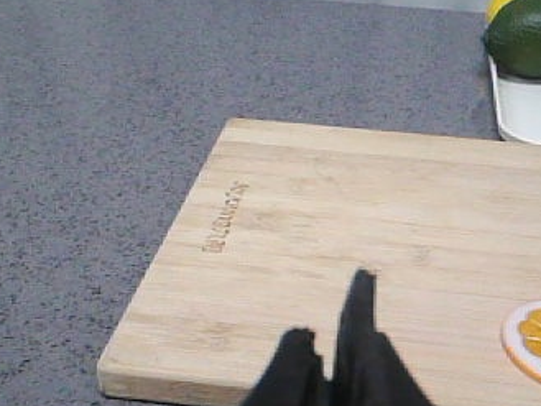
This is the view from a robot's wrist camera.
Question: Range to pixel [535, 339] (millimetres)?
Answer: 337 millimeters

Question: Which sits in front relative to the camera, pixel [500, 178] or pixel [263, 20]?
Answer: pixel [500, 178]

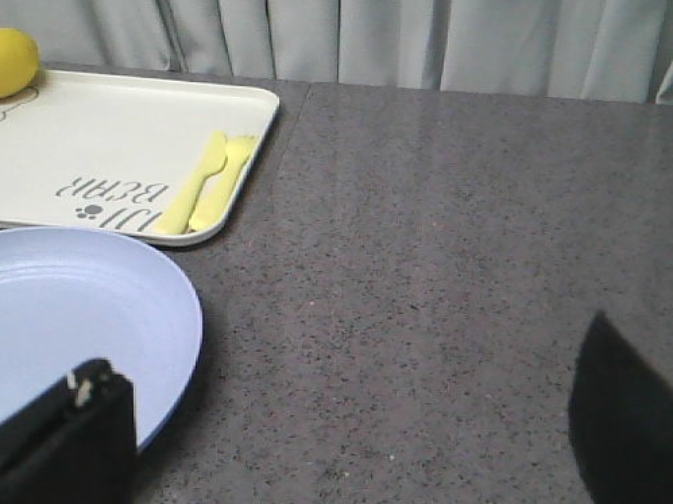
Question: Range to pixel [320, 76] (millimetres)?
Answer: 727 millimeters

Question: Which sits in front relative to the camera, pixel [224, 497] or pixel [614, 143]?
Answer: pixel [224, 497]

